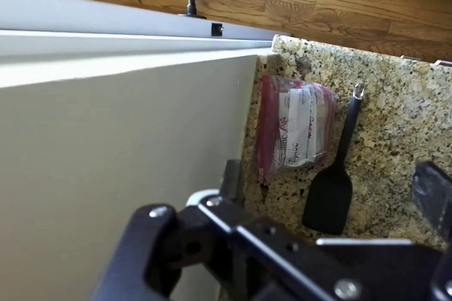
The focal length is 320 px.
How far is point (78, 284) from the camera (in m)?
0.267
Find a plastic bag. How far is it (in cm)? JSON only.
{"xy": [296, 124], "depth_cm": 63.7}
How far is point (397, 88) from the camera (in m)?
0.642
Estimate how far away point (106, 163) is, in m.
0.261
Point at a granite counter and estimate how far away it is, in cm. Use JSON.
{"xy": [422, 107], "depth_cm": 64.0}
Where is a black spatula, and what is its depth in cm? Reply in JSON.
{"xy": [328, 197], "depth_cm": 73.9}
